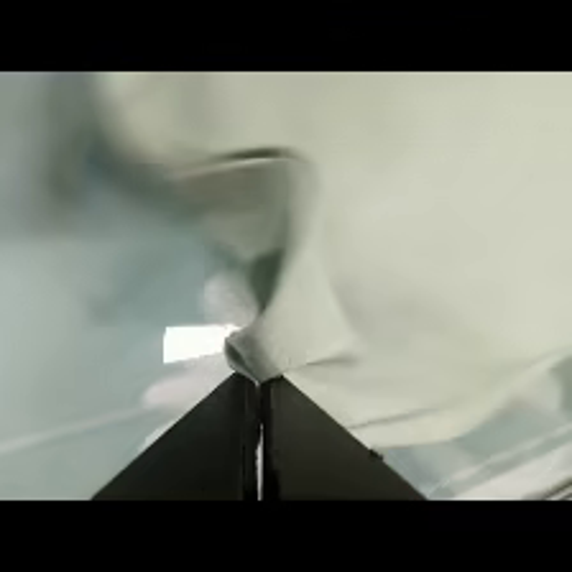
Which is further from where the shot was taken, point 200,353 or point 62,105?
point 200,353

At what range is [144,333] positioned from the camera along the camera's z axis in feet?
0.657

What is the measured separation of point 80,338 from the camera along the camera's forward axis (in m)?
0.188

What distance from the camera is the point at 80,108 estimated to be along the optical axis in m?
0.155

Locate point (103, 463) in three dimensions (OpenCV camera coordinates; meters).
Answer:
(-0.058, 0.059, 0.217)

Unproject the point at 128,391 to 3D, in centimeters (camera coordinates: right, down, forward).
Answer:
(-4.7, 3.3, 20.8)

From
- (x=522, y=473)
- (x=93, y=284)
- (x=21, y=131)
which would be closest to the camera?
(x=21, y=131)

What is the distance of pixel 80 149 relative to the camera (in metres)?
0.161

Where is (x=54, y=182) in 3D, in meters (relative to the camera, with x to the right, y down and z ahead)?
(-0.056, -0.030, 0.161)

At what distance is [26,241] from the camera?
0.164 meters

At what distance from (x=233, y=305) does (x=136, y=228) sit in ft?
0.153

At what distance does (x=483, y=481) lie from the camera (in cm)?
41.2

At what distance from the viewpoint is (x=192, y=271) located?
198mm

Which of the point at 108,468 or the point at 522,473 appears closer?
the point at 108,468

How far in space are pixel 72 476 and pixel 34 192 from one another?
0.341ft

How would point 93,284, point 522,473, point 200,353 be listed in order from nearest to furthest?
point 93,284, point 200,353, point 522,473

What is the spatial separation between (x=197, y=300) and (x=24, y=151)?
0.074 m

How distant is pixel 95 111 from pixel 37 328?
6.5cm

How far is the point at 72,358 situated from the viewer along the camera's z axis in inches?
7.48

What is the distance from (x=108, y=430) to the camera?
21.1cm

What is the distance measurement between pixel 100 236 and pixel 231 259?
44mm

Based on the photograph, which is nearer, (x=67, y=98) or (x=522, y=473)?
(x=67, y=98)
